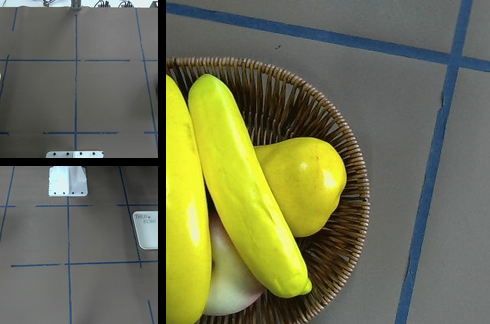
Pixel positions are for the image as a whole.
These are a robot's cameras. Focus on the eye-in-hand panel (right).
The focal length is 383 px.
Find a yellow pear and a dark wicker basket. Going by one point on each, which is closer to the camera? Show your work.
Yellow pear: pixel (303, 178), depth ≈ 27.1 cm
Dark wicker basket: pixel (349, 165), depth ≈ 30.8 cm
Comparison: 27.1 < 30.8
Answer: yellow pear
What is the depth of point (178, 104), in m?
0.261
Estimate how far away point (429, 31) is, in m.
0.344
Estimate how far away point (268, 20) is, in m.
0.349
